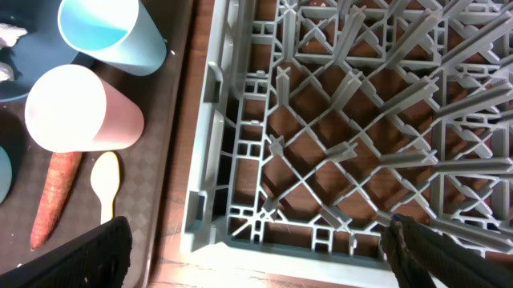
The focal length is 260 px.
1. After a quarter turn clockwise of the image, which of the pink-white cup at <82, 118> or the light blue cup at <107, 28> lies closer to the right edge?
the light blue cup
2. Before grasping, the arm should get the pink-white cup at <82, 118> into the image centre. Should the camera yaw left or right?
left
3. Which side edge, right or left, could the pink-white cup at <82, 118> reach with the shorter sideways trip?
left
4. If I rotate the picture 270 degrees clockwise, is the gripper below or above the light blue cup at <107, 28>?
above
